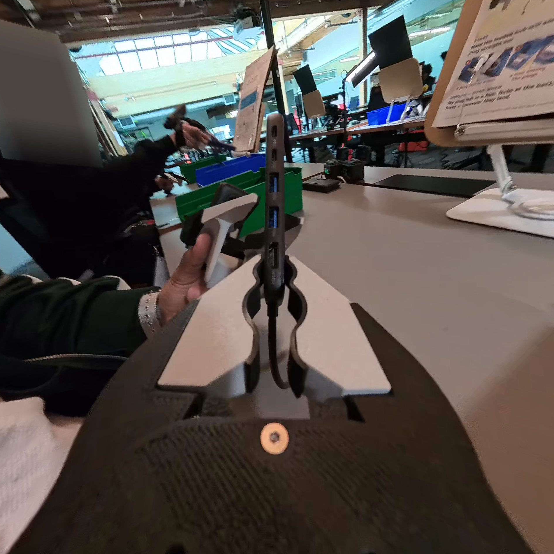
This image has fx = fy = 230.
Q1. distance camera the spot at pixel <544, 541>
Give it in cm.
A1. 12.4

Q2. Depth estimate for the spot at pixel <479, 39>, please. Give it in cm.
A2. 32.3

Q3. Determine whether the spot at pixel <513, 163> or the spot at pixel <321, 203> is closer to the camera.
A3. spot at pixel <321, 203>

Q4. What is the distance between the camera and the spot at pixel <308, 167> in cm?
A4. 105.3

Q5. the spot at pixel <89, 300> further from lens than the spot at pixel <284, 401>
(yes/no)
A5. yes

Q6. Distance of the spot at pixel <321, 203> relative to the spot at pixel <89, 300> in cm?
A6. 54.7

